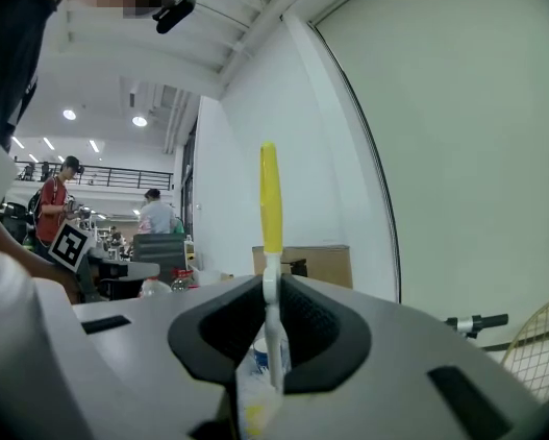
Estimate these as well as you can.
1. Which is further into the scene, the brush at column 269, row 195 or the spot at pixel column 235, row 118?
the spot at pixel column 235, row 118
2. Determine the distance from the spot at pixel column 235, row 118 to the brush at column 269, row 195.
about 143.8 cm
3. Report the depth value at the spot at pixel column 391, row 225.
about 55.3 cm
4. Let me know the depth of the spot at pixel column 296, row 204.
about 72.5 cm
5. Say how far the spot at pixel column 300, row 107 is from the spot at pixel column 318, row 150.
about 27.9 cm
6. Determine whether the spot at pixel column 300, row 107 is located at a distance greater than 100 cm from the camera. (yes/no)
no
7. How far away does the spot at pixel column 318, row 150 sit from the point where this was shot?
about 61.5 cm
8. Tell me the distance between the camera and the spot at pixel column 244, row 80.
about 110.5 cm
